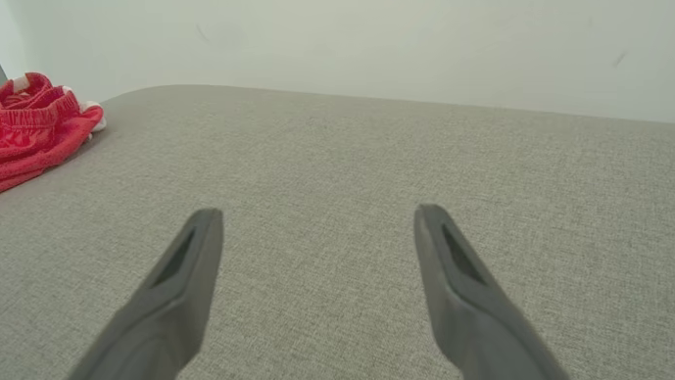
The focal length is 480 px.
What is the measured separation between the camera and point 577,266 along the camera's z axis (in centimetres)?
21.9

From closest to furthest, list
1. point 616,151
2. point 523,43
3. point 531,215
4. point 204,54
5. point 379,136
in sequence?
point 531,215 < point 616,151 < point 379,136 < point 523,43 < point 204,54

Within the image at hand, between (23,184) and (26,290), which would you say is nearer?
(26,290)

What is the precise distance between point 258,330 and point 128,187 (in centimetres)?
19.0

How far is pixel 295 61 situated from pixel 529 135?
425mm

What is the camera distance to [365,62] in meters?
0.63

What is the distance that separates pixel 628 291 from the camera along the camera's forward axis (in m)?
0.20

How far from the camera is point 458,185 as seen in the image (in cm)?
28.9

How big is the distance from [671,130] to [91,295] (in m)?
0.38

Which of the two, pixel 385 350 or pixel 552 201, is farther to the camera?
pixel 552 201

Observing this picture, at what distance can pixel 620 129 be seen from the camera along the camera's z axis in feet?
1.09

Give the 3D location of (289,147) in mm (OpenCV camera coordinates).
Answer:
(-36, -33, 368)

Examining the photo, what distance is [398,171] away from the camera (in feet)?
1.02

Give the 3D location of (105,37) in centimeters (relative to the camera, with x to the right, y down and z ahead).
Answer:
(-42.1, -27.7, 87.5)

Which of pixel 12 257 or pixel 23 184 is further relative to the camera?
pixel 23 184

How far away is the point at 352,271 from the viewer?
23.9 cm

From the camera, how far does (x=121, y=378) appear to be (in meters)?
0.07

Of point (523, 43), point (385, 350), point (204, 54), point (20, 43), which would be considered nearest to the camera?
point (385, 350)

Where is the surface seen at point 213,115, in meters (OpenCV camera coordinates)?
(-0.120, -0.073, 0.468)

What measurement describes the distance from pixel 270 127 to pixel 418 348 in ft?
0.87

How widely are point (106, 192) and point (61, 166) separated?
0.311 feet

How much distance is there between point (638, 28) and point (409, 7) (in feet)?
0.78

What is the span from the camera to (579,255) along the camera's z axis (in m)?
0.23
